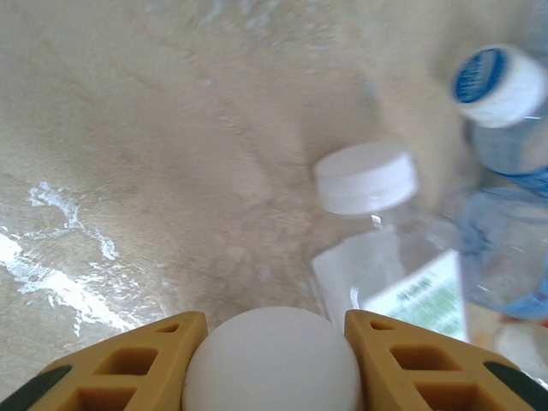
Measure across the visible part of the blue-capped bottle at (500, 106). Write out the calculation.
Actual size ≈ 6.3 cm
Edge pixels: (500, 45), (500, 175)
Apparent size = 175 − 45 = 130 px
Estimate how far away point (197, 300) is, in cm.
15.3
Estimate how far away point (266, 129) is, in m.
0.147
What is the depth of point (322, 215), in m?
0.168
